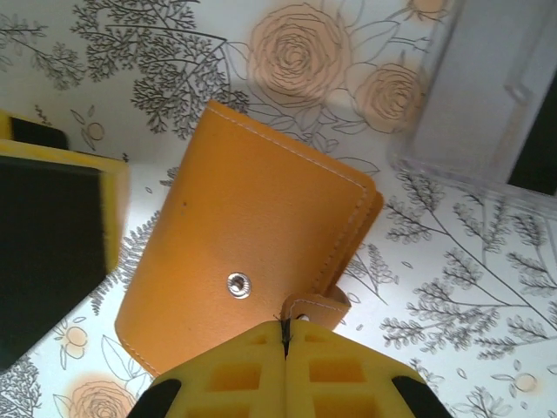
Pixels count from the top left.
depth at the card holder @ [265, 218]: 0.11 m
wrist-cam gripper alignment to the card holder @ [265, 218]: left: 0.01 m, then up: 0.02 m
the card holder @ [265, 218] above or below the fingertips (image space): above
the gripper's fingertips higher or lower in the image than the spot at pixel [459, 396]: higher
